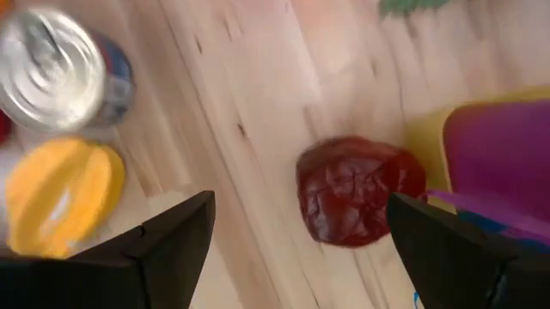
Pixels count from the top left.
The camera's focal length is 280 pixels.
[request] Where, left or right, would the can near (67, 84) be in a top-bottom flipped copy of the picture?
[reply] left
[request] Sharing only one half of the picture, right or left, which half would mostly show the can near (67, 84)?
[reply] left
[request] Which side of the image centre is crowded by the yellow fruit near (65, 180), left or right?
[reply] left
